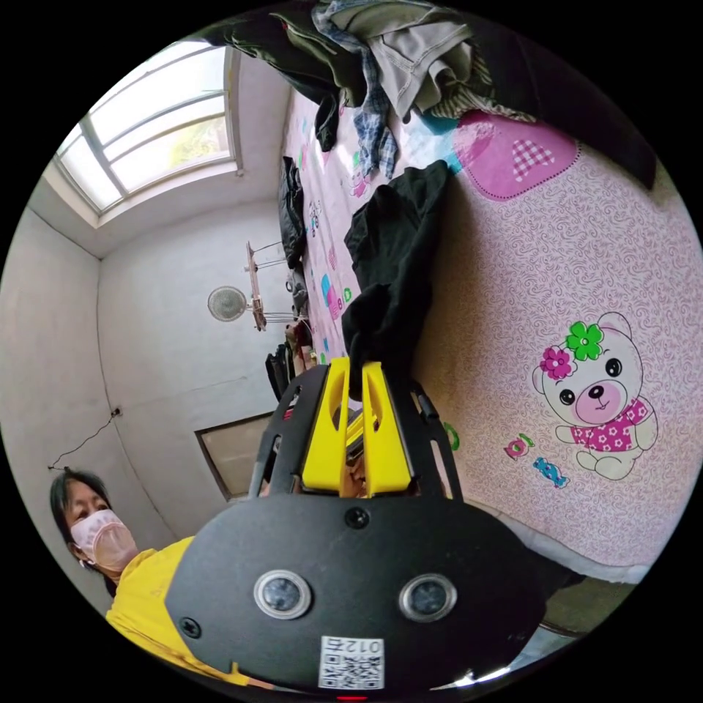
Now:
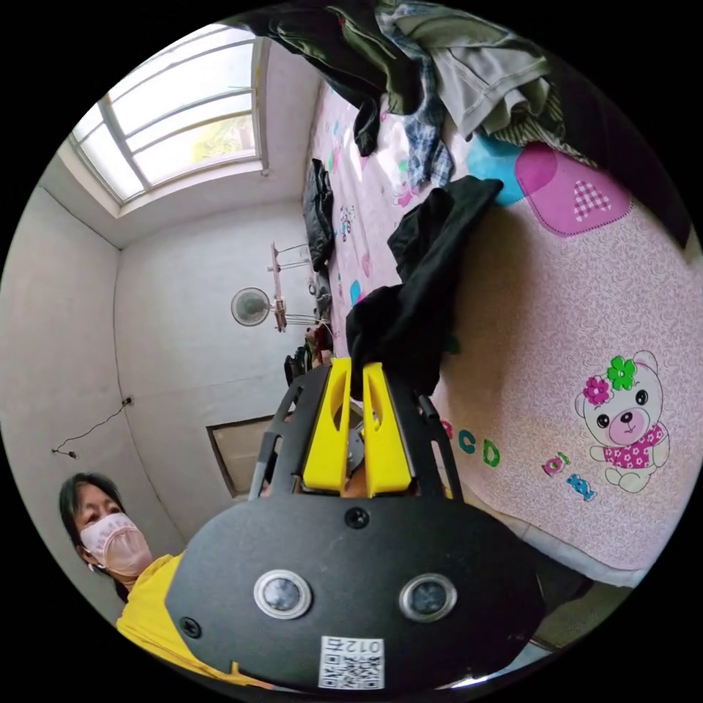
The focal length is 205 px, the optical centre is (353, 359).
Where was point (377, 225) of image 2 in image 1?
[338, 217]
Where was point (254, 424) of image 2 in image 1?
[242, 425]
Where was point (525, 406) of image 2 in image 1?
[479, 384]
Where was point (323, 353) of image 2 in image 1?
[303, 349]
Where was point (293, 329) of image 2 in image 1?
[272, 328]
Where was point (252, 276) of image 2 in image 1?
[229, 277]
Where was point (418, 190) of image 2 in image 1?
[369, 179]
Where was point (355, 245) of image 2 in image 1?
[322, 240]
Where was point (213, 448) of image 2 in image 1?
[203, 452]
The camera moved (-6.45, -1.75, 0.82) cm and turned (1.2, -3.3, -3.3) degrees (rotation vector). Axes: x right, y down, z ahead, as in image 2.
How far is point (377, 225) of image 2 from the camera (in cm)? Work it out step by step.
Same point in image 1: (338, 217)
Lens distortion: too large to triangulate
Estimated depth ≈ 57.7 cm
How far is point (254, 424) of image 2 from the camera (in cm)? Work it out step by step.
Same point in image 1: (242, 425)
Lens distortion: too large to triangulate
Estimated depth ≈ 221.3 cm
